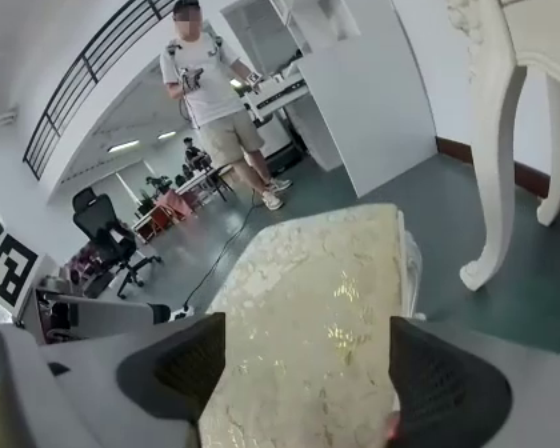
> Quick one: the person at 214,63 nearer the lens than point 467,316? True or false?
False.
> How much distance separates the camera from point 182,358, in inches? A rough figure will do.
2 in.
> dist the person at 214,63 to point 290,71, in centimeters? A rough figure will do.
69 cm.
